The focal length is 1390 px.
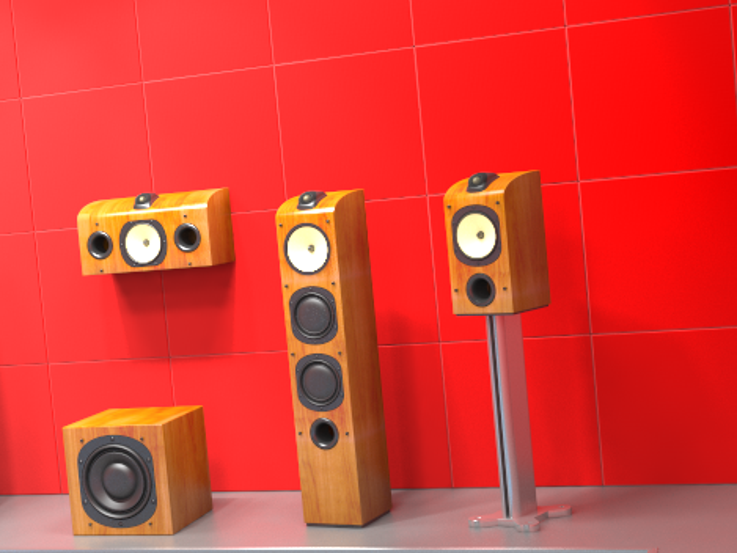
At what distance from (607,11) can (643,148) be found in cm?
45

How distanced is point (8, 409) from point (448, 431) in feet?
5.58

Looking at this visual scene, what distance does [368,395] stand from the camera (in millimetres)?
4398

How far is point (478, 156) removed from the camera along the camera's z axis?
4672 mm

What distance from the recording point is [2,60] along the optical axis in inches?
201

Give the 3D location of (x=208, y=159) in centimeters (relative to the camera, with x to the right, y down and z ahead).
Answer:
(-57, -42, 492)

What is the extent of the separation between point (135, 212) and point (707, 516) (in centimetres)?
209

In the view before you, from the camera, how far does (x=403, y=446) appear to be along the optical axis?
4822 millimetres

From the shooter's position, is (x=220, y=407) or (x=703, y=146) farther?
(x=220, y=407)

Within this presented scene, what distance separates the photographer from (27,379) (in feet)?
17.0

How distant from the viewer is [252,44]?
484 cm

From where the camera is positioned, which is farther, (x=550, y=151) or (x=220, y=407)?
(x=220, y=407)

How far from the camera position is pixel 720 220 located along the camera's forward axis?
4490 mm

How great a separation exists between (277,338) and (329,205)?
80cm

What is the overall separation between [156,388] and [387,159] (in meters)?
1.20

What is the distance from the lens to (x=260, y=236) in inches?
193

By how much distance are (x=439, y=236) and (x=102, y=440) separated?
1.31 meters

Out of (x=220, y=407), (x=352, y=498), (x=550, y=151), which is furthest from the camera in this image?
(x=220, y=407)

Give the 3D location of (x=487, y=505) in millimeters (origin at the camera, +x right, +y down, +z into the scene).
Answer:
(377, 730, 4508)

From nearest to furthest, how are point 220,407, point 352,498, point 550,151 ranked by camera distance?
point 352,498 → point 550,151 → point 220,407

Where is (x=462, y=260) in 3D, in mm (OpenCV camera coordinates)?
(276, -49, 4171)

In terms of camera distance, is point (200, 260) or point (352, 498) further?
point (200, 260)

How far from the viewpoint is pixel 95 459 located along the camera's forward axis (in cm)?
446
